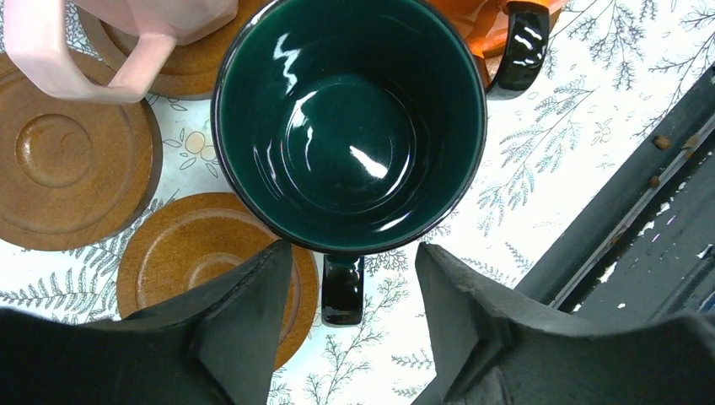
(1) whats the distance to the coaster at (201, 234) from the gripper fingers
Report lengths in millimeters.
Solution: roughly 98 mm
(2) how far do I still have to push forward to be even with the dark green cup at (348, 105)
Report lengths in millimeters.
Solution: roughly 40 mm
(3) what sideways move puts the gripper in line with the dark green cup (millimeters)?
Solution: left by 2 mm
